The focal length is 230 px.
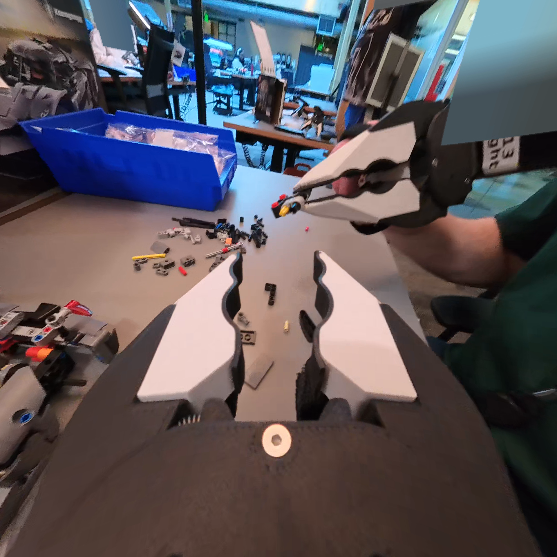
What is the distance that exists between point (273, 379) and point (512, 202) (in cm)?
438.8

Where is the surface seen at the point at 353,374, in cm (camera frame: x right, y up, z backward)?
(2.1, -2.7, -6.6)

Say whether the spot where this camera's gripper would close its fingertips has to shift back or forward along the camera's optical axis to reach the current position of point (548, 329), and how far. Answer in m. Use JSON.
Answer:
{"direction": "forward", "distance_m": 0.060}

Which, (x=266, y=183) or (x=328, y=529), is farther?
(x=266, y=183)

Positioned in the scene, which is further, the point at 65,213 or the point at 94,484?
the point at 65,213

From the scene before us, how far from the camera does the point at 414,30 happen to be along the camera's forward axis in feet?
4.36

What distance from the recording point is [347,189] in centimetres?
23.5

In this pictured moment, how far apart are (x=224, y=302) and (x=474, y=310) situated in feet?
1.63

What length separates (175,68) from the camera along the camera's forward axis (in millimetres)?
2835

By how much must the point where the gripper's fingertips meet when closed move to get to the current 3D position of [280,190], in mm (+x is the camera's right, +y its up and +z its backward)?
(4, 201, -421)

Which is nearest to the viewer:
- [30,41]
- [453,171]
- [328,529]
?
[328,529]

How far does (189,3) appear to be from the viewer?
484.0 centimetres

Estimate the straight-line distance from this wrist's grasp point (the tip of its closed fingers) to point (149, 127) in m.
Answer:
0.56

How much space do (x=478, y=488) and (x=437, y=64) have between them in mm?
5507

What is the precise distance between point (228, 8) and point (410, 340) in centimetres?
761.3

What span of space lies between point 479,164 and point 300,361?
234mm

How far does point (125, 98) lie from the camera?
5.855ft

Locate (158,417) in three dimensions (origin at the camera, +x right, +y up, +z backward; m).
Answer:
(-0.029, -0.034, -0.057)

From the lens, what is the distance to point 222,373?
0.07 meters

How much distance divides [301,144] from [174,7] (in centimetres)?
636.6

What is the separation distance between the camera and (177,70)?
287.2cm

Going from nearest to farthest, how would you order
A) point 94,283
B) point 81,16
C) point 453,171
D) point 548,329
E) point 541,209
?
point 453,171 < point 548,329 < point 94,283 < point 541,209 < point 81,16

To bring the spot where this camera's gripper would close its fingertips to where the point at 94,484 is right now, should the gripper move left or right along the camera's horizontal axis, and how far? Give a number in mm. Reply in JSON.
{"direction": "left", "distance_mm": 36}

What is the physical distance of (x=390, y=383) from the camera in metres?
0.06

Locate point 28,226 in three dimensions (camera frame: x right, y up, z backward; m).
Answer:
(-0.351, 0.073, -0.328)

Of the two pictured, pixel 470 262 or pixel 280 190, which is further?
pixel 280 190

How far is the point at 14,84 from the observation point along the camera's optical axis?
33.3 centimetres
